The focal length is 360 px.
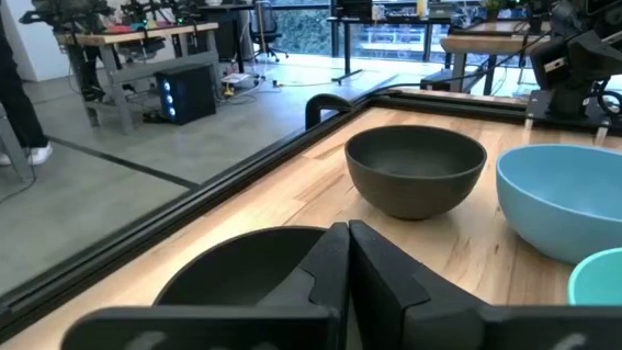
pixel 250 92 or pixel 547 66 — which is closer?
pixel 547 66

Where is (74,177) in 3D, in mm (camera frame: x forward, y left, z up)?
(2459, 1649, -15)

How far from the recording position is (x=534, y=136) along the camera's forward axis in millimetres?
604

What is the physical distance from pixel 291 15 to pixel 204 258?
192.61 inches

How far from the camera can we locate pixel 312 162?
0.550 m

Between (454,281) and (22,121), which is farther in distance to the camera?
(22,121)

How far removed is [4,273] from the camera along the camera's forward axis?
1.585 meters

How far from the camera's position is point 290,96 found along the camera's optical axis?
13.070ft

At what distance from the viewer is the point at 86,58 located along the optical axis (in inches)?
121.30

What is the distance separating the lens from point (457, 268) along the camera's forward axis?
32.9 cm

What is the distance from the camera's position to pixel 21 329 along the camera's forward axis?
0.284 metres

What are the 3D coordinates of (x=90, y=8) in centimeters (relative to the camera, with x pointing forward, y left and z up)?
(274.4, 171.7, 129.9)

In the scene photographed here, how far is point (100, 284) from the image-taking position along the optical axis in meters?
0.327

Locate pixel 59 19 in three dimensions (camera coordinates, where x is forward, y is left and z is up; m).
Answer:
(2.752, 1.962, 1.217)

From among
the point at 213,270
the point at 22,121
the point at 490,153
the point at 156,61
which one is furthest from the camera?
the point at 156,61

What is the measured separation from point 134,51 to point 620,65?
382.1 cm

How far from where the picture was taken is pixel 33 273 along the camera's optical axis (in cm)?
157.4

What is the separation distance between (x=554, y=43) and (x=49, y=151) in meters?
3.298

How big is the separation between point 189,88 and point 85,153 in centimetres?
106.6

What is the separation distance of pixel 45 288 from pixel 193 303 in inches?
6.83

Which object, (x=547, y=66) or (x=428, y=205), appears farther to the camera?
(x=547, y=66)

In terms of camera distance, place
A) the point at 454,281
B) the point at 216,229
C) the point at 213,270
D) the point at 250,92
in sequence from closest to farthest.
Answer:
the point at 213,270, the point at 454,281, the point at 216,229, the point at 250,92

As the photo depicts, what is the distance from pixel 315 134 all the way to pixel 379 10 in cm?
345.4
